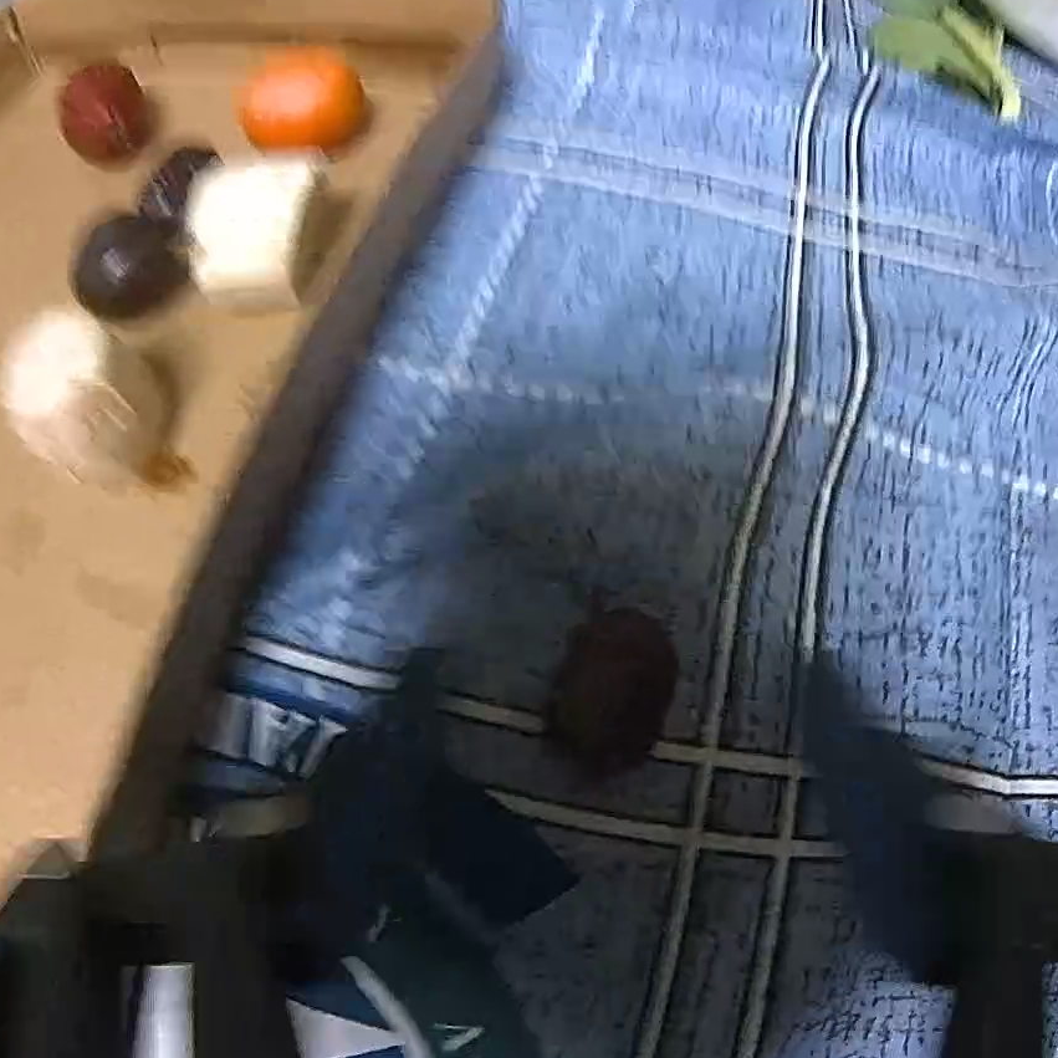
How wide is the dark wrinkled date @ (613, 705) from the gripper's point of view? Answer in centimeters. Round it. roughly 2 centimeters
What's the z-distance of the brown cardboard tray @ (389, 214) from the camera? Answer in centimeters. Round it. It's roughly 14 centimeters from the lens.
What's the distance from my viewpoint to the dark wrinkled date @ (613, 705)? Answer in centimeters. Round it. It's 11 centimeters away.
Sanity check: how long is the dark wrinkled date @ (613, 705) really? Answer in centimeters. Round it. 3 centimeters or so.
